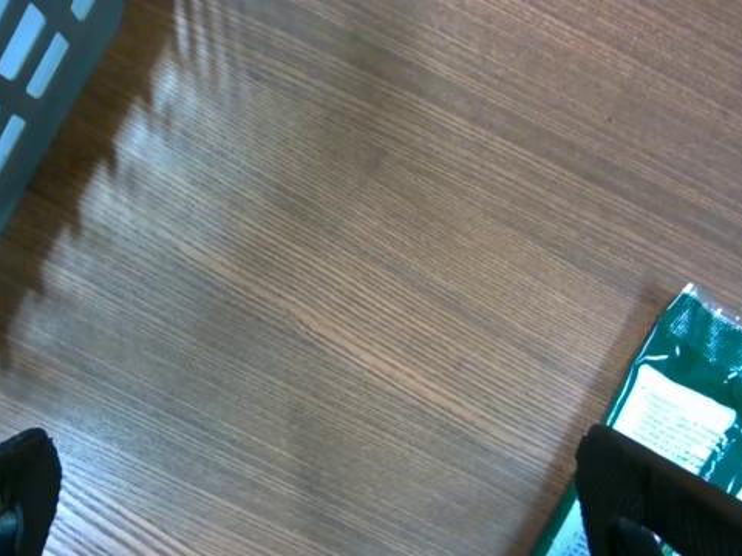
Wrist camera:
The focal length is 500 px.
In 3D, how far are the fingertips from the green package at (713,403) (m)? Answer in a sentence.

From the fingertips, the distance to the green package at (713,403) comes to 0.255 meters.

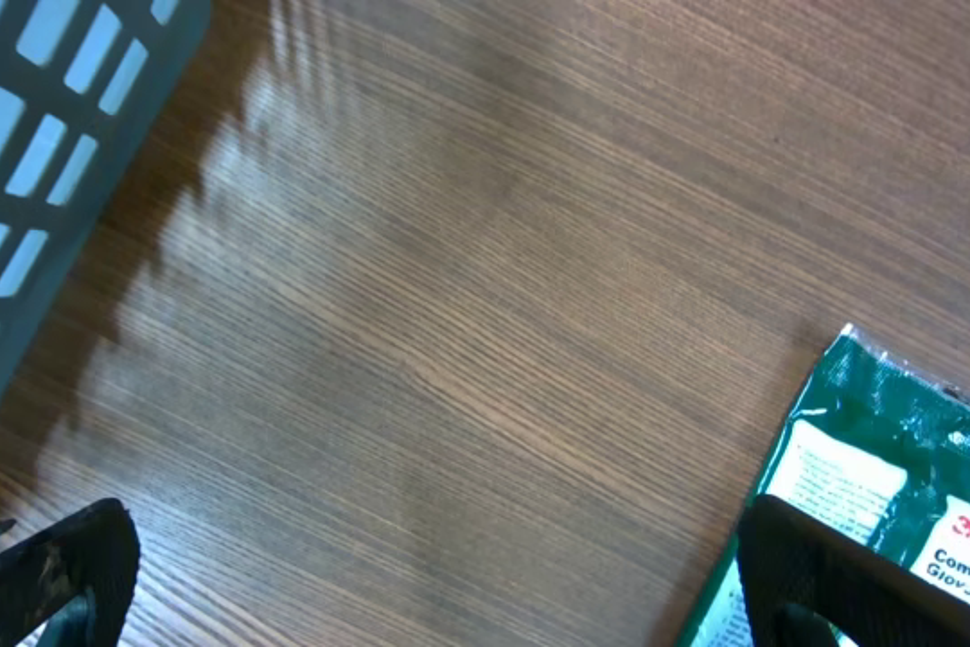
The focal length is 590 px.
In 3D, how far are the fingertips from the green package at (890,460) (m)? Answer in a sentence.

From the fingertips, the distance to the green package at (890,460) comes to 0.254 meters.

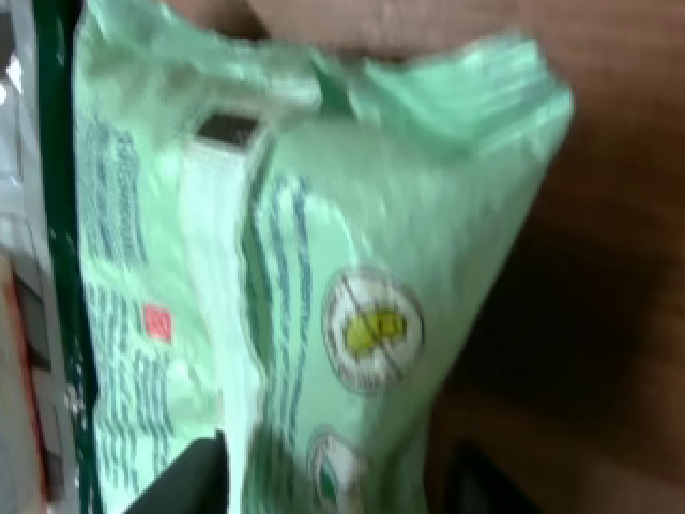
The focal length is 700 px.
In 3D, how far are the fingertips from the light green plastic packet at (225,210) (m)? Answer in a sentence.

From the fingertips, the distance to the light green plastic packet at (225,210) comes to 0.038 meters.

